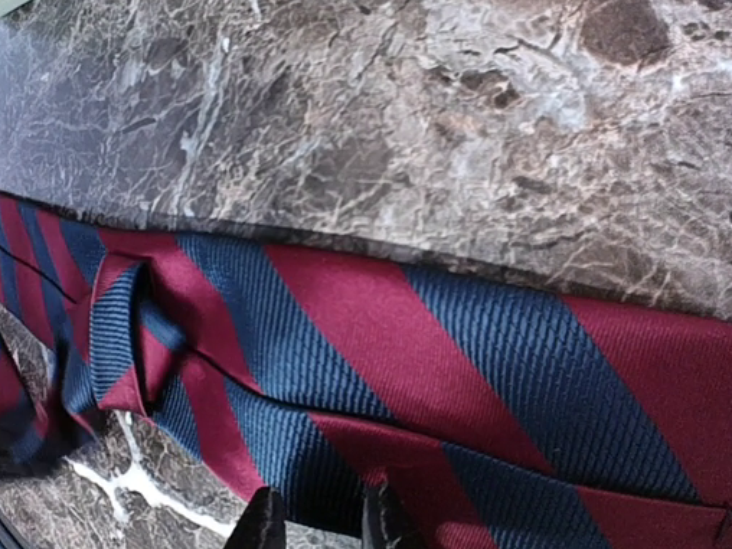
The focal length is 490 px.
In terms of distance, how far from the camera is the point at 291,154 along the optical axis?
10.4cm

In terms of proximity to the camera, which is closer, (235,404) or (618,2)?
(618,2)

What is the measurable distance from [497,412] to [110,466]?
0.141m

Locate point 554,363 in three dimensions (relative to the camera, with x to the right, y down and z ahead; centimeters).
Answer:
(3.1, 1.5, 7.7)

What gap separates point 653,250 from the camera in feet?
0.234

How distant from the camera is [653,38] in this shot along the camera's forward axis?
2.65 inches

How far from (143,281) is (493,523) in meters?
0.099

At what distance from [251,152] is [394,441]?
0.070 meters

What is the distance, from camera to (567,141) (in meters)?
0.077

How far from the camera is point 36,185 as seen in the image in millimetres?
166

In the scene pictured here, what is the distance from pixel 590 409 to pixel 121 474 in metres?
0.150

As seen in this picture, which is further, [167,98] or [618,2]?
[167,98]

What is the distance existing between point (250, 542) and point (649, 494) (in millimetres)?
67

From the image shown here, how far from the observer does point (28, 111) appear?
6.70 inches

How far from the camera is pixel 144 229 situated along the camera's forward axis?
0.130m

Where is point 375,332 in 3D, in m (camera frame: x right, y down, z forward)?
(0.002, 0.011, 0.092)

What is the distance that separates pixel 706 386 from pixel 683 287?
0.016 m

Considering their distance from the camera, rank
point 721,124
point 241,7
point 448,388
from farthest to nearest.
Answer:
point 241,7 > point 448,388 > point 721,124

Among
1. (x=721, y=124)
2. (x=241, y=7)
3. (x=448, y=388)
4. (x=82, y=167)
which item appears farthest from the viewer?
(x=82, y=167)

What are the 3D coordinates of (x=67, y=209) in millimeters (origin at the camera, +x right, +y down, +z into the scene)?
(-107, -23, 154)

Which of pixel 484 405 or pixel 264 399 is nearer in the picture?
pixel 484 405

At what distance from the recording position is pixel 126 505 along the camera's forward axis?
14.9cm

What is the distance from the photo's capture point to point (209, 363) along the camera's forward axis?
0.372ft
